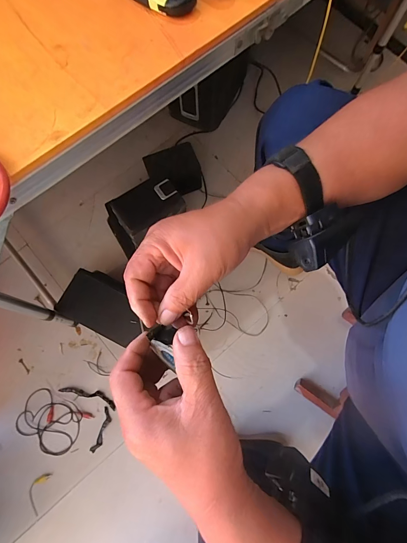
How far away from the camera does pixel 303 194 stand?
0.861 feet

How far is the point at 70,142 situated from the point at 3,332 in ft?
2.196

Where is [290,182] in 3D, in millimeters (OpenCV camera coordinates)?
(75, -76, 258)

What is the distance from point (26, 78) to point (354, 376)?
1.691 ft

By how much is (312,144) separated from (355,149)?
3.6 cm

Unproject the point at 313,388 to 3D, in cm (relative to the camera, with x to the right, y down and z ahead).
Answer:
(27.7, 29.8, 72.4)

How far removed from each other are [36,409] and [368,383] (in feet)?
2.468

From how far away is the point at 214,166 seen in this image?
0.932 meters

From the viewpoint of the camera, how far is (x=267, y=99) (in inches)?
40.35

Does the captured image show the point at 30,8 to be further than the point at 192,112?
No

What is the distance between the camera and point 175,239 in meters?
0.239

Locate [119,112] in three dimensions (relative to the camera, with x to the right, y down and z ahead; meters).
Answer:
(-0.094, -0.176, 0.333)

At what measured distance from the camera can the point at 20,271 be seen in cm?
79.4

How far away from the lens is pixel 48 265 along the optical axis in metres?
0.829

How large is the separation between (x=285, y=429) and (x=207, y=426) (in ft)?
2.053

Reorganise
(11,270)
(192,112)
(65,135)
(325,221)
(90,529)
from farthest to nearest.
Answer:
1. (192,112)
2. (11,270)
3. (90,529)
4. (65,135)
5. (325,221)

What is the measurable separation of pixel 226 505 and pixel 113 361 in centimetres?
63.2

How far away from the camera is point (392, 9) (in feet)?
2.617

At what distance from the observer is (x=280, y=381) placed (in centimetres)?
75.4

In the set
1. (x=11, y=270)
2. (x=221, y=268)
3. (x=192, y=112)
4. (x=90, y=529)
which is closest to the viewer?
(x=221, y=268)

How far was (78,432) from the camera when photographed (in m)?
0.707

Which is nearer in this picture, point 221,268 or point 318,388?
point 221,268
